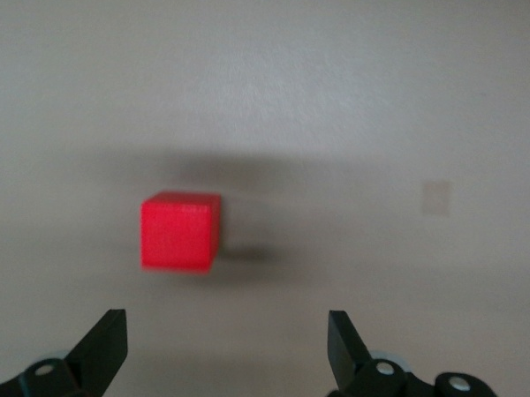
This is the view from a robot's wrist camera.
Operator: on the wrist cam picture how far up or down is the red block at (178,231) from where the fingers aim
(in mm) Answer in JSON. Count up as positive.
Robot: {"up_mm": 29}
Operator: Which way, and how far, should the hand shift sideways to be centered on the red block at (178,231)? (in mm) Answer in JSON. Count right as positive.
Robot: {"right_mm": -37}
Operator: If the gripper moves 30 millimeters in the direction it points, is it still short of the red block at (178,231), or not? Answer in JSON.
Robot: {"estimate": true}
